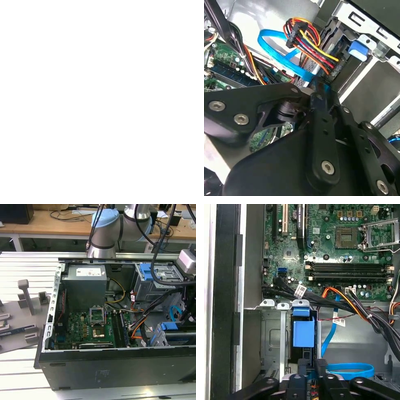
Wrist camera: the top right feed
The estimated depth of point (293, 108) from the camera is 11 cm.
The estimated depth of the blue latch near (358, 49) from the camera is 14 cm.
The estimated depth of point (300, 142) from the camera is 8 cm.
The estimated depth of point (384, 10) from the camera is 10 cm.
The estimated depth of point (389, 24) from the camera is 11 cm.
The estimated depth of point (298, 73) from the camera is 16 cm.
